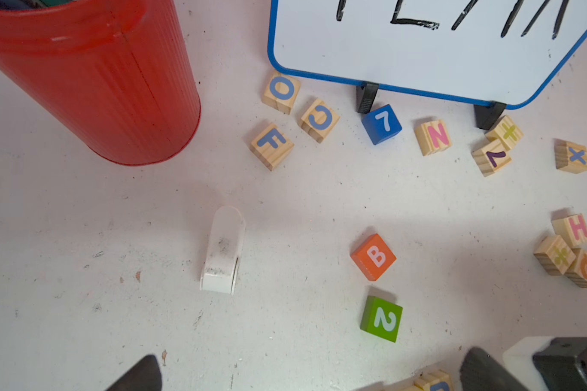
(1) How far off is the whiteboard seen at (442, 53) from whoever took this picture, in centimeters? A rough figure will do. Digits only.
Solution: 28
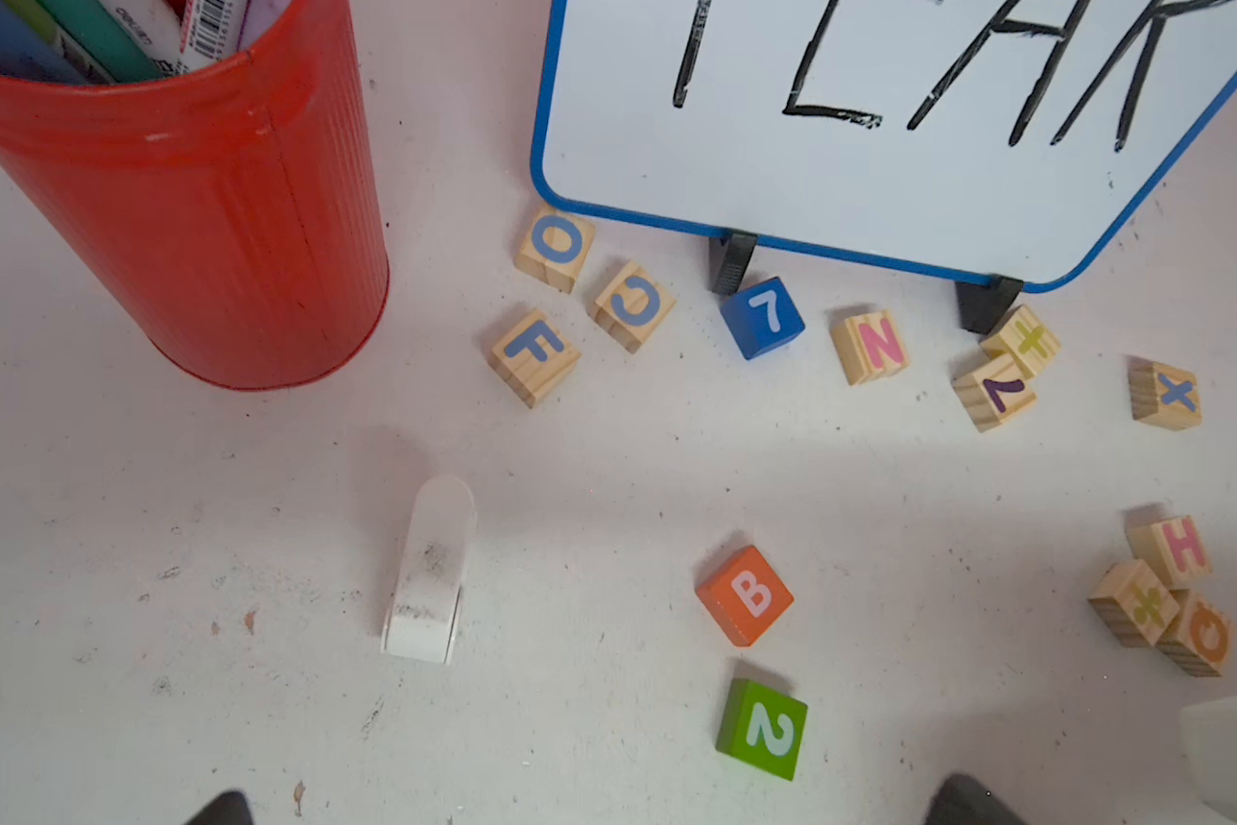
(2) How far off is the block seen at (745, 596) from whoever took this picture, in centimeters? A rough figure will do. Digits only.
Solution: 28
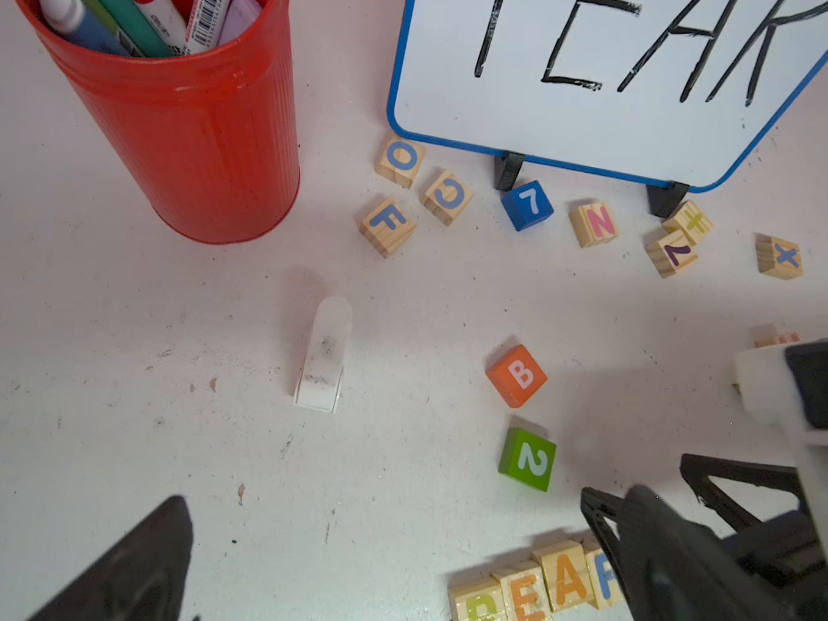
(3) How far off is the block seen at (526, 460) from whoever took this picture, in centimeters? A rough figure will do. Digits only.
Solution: 27
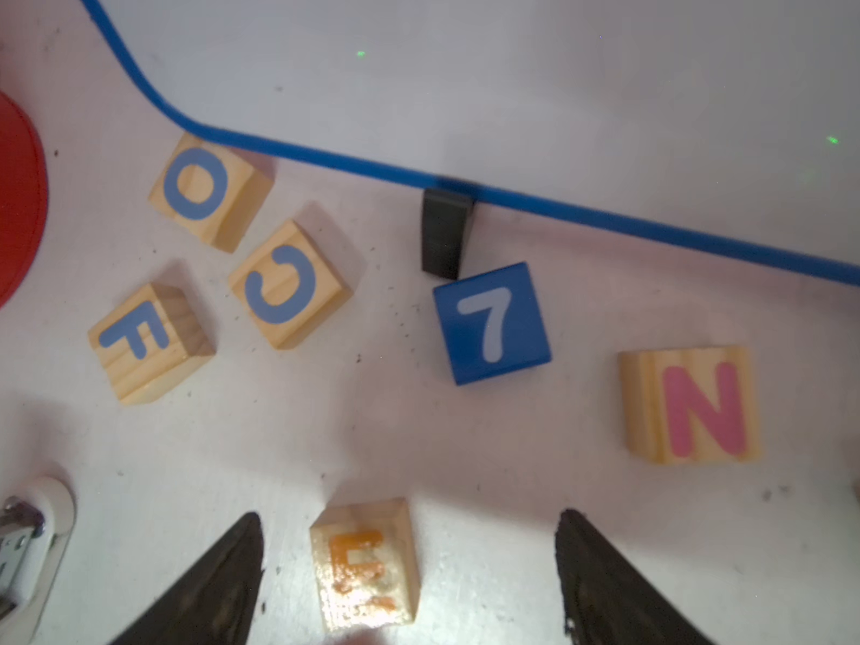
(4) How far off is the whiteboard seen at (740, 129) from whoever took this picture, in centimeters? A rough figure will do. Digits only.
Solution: 8
